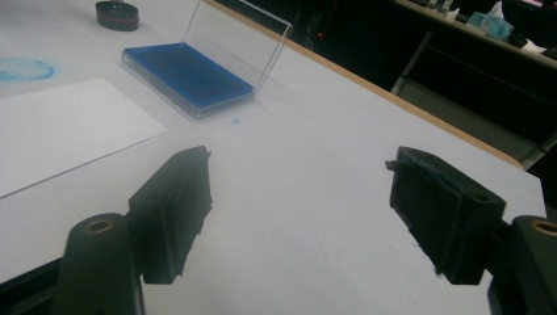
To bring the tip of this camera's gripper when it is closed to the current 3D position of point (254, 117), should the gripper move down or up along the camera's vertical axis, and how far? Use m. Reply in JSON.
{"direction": "up", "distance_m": 0.051}

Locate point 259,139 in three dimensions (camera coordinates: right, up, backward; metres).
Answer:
(-0.019, 0.018, -0.291)

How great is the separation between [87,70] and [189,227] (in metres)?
0.304

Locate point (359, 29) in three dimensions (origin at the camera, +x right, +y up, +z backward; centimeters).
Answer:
(49.4, 77.6, -172.7)

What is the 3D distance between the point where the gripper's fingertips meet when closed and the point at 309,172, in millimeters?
162

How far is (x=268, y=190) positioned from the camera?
0.786 ft

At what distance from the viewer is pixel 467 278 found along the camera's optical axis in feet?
0.237

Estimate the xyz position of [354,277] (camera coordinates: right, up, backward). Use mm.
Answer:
(53, -84, -198)

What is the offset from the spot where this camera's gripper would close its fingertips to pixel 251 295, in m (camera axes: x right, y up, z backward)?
(-0.025, -0.076, -0.057)

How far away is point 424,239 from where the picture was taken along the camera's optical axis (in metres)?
0.083

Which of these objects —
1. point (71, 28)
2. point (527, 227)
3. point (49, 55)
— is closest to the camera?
point (527, 227)

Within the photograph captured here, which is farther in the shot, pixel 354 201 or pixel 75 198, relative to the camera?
pixel 354 201

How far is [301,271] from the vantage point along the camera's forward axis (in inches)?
7.52

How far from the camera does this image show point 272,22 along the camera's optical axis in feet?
1.056

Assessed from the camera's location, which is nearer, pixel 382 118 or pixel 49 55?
pixel 49 55

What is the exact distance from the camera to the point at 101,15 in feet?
1.237

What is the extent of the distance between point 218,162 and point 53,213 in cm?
11.9

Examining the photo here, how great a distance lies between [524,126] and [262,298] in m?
1.776

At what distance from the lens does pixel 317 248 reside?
0.209 m

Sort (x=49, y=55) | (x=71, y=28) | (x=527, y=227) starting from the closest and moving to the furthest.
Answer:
(x=527, y=227) < (x=49, y=55) < (x=71, y=28)

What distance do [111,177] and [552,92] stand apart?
5.953 ft

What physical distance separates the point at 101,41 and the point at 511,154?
1.835 m

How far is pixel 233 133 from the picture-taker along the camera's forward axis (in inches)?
11.27

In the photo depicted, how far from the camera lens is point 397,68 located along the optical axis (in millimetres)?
1649

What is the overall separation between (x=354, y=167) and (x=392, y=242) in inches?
3.52

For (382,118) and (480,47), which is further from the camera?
(480,47)

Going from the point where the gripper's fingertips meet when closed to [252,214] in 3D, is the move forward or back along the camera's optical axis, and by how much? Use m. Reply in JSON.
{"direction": "forward", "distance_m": 0.104}
